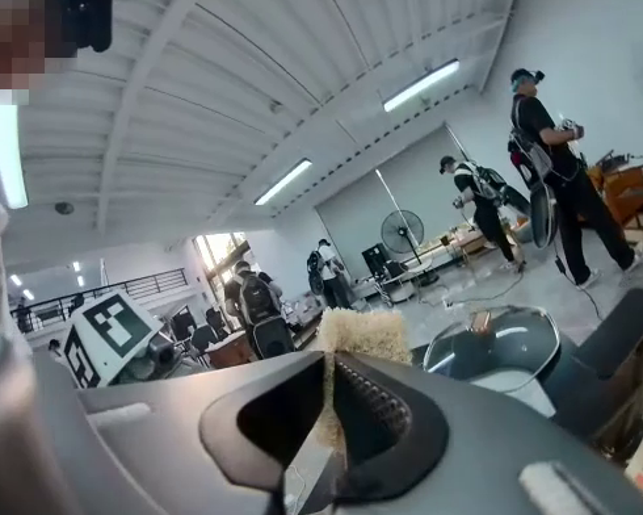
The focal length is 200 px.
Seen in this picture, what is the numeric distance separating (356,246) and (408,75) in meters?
3.20

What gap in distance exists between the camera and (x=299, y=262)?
191.85 inches

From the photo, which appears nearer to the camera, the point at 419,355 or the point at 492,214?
the point at 419,355

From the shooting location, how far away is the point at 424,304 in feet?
8.01

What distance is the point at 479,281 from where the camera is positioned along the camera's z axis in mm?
2063

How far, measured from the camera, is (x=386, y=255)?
3.58m

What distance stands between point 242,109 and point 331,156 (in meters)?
2.01

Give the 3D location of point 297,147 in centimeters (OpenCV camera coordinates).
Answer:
(-32.8, -143.3, 238.9)

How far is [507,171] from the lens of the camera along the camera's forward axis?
2.49m

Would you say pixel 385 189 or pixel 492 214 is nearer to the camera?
pixel 492 214

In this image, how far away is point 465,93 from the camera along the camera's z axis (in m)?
2.45

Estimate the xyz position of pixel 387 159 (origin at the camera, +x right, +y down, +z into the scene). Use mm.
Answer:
(1292, -1931, 3532)

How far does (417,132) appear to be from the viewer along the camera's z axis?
3.08 metres

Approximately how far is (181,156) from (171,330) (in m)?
2.91

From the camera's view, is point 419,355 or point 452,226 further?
point 452,226

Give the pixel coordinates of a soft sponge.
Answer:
(361,333)

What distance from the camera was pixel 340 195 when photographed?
4169 mm

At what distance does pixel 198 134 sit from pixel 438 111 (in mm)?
3868
